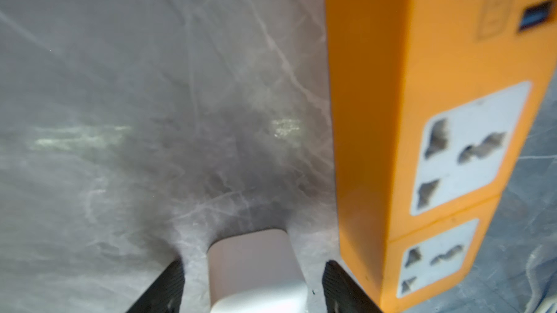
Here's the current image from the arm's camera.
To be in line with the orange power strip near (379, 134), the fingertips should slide 3.5 centimetres to the right.
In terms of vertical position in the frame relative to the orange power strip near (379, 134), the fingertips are further down.
